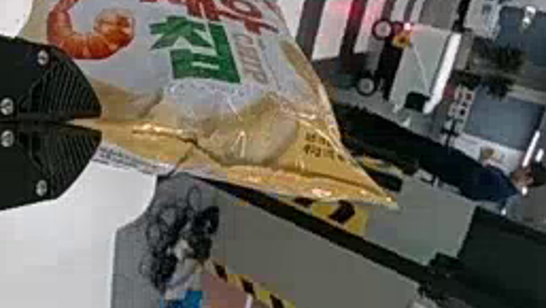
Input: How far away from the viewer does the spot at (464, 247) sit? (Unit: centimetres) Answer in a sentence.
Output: The camera is 137 centimetres from the spot at (464, 247).
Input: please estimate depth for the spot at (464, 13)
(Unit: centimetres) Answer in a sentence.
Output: That's 831 centimetres.
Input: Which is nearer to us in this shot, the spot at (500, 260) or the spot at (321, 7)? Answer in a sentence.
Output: That's the spot at (500, 260).
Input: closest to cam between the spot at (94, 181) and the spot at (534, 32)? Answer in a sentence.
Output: That's the spot at (94, 181).
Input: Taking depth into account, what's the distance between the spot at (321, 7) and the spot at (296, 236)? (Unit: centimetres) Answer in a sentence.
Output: That's roughly 147 centimetres.
